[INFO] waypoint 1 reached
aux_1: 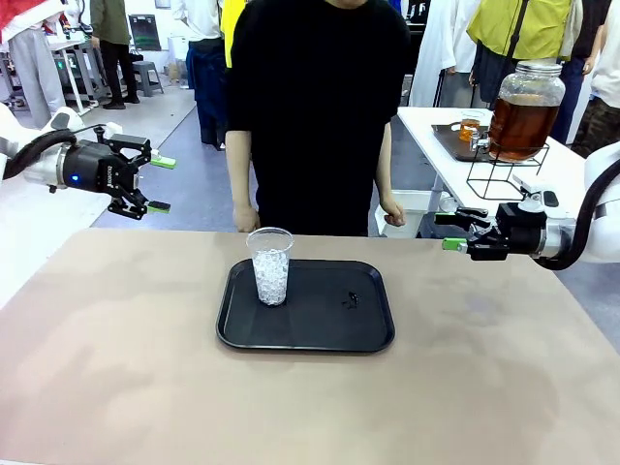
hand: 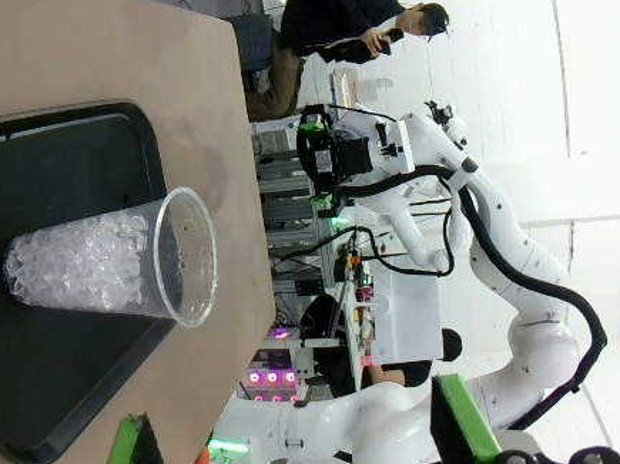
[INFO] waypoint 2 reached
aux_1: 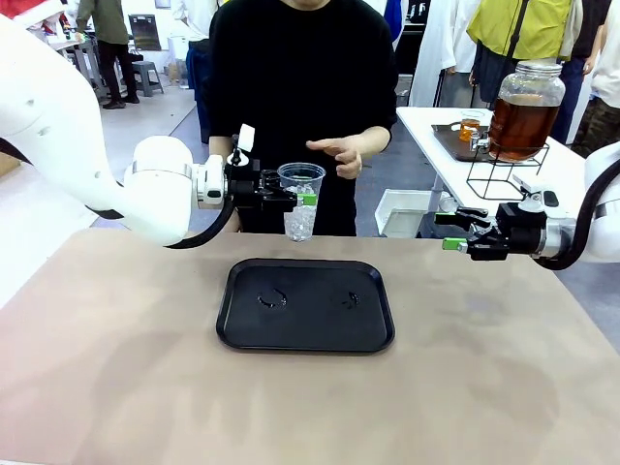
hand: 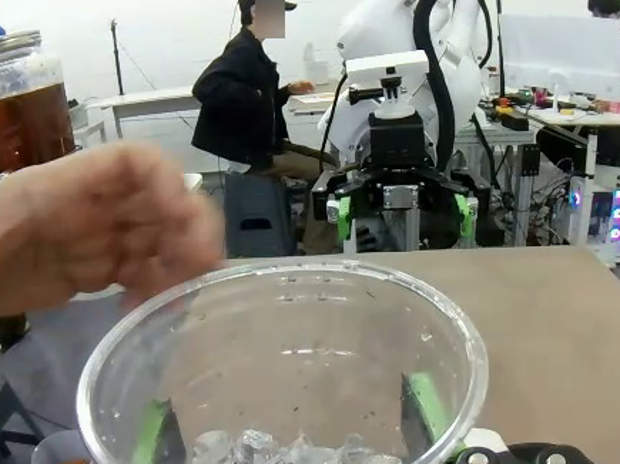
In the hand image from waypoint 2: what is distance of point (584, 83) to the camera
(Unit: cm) About 205.0 centimetres
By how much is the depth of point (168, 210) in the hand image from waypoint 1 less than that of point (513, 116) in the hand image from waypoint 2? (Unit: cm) 191.2 centimetres
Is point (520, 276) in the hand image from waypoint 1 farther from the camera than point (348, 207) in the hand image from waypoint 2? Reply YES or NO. YES
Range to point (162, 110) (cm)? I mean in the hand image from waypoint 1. About 62.5 centimetres
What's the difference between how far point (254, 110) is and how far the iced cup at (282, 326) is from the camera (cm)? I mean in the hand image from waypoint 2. About 199.9 centimetres
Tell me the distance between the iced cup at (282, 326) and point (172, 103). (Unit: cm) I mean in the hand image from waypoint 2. About 322.2 centimetres
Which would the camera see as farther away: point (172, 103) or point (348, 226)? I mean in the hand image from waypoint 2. Point (172, 103)
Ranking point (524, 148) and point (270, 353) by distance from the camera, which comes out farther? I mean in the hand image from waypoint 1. Point (524, 148)
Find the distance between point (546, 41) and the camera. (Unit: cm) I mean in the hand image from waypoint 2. About 210.8 centimetres
